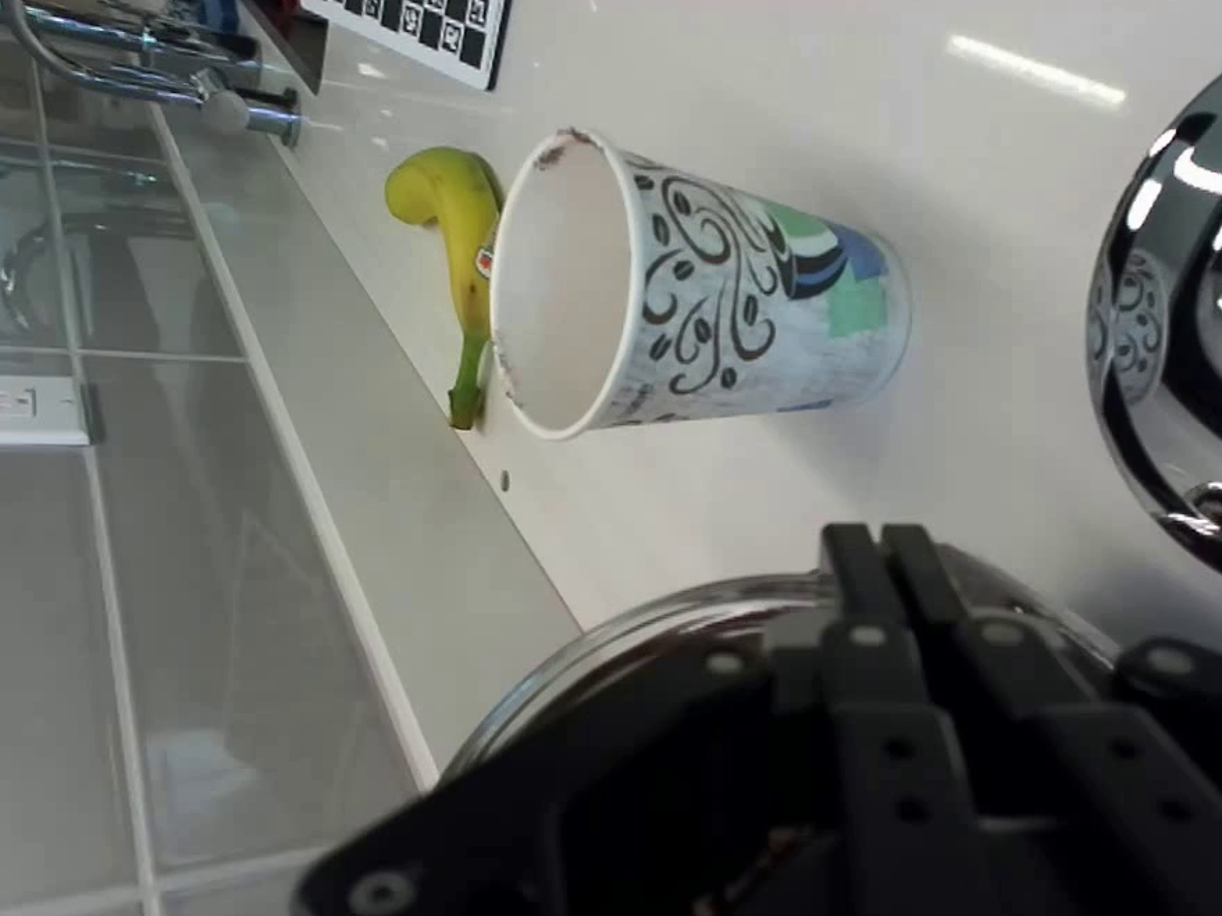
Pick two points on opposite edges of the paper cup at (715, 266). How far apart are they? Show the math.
Real size ≈ 13.0 cm
Edges: (491, 293), (887, 246)
Size in pixels = √((887 - 491)² + (293 - 246)²) = 399 px
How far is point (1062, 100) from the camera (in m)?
0.29
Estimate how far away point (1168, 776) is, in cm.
9.3
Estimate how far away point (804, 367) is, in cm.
31.2
